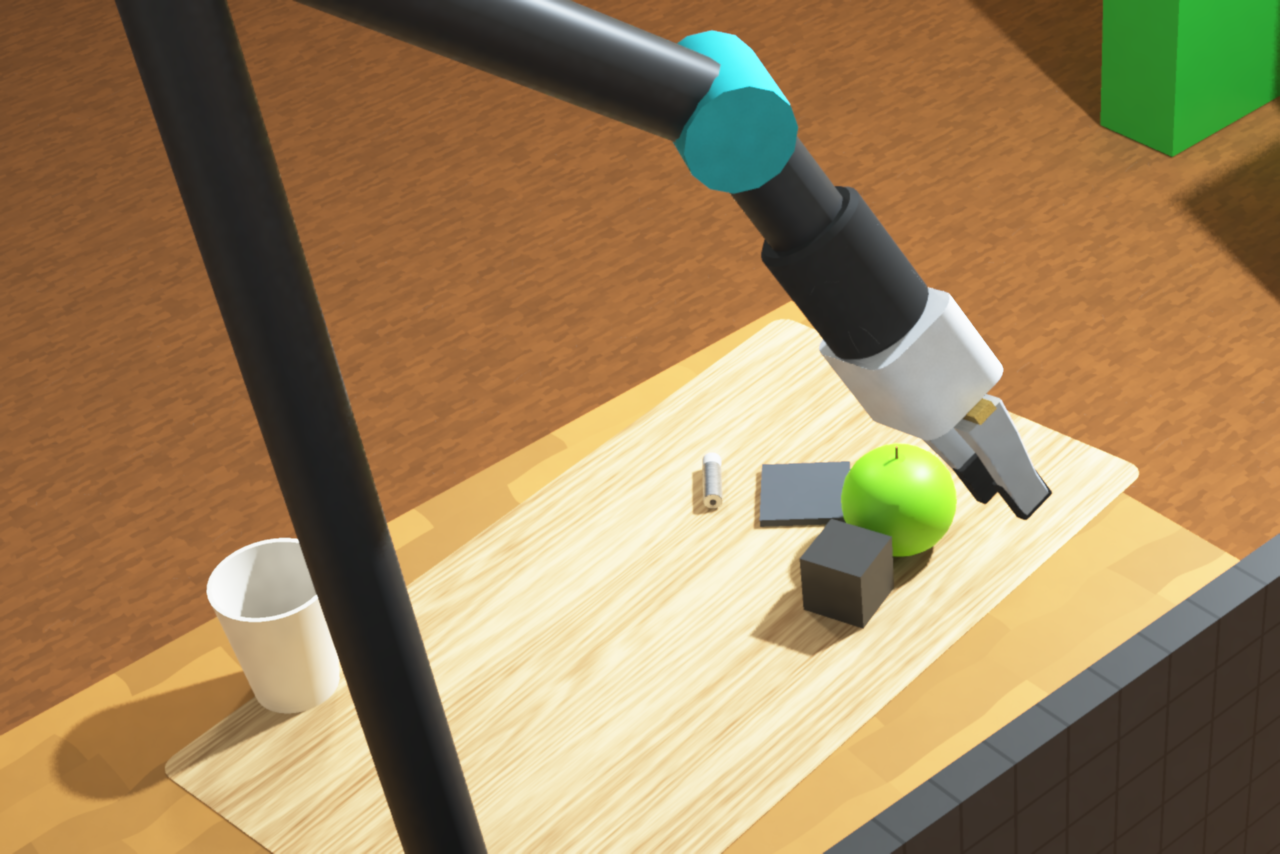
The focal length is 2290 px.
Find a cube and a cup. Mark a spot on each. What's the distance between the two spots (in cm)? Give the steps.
Cube: pixel (847, 573), depth ≈ 154.6 cm
Cup: pixel (279, 645), depth ≈ 151.1 cm
Offset across the image ≈ 38.0 cm
Depth offset = 154.6 − 151.1 = 3.5 cm
Distance = √(offset across the image² + depth offset²) = √(38.0² + 3.5²) = 38.2 cm
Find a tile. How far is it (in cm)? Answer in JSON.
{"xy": [802, 493], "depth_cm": 168.3}
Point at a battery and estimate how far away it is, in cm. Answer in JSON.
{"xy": [712, 481], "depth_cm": 169.2}
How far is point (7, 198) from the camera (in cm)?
360.4
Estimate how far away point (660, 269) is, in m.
3.251
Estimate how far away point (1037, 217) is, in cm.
326.0
